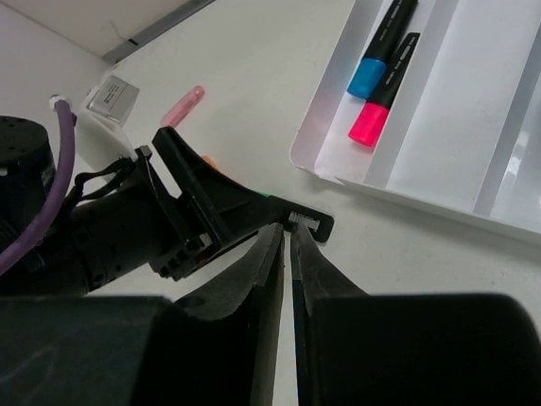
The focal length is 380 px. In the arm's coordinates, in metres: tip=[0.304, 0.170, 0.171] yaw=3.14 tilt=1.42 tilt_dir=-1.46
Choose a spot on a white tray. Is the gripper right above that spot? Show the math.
White tray: pixel (471, 150)
Spot straight below the gripper: (428, 294)
Error right in the image ≈ 0.051 m
Error up in the image ≈ 0.090 m
Image right, in the arm's axes = (cos(yaw), sin(yaw)) = (cos(3.14), sin(3.14)) = (-1.000, 0.002)
Image up, in the arm's axes = (-sin(yaw), cos(yaw)) = (-0.002, -1.000)
Move = error right × image right + error up × image up = 0.051 × (-1.000, 0.002) + 0.090 × (-0.002, -1.000) = (-0.051, -0.090) m
New position = tip + move = (0.304, 0.170) + (-0.051, -0.090) = (0.253, 0.080) m
Distance to move = √((-0.051)² + (-0.090)²) = 0.103 m
Lined up (within 0.02 m)? 0.103 ≥ 0.02, so no
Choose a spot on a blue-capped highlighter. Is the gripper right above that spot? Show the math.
Blue-capped highlighter: pixel (389, 34)
Spot straight below the gripper: (428, 294)
Error right in the image ≈ 0.016 m (measured parallel to the ground, though from here the point appears left of the landing spot)
Error up in the image ≈ 0.216 m
Image right, in the arm's axes = (cos(yaw), sin(yaw)) = (cos(3.14), sin(3.14)) = (-1.000, 0.002)
Image up, in the arm's axes = (-sin(yaw), cos(yaw)) = (-0.002, -1.000)
Move = error right × image right + error up × image up = 0.016 × (-1.000, 0.002) + 0.216 × (-0.002, -1.000) = (-0.016, -0.216) m
New position = tip + move = (0.304, 0.170) + (-0.016, -0.216) = (0.288, -0.046) m
Distance to move = √((-0.016)² + (-0.216)²) = 0.217 m
Lined up (within 0.02 m)? 0.217 ≥ 0.02, so no
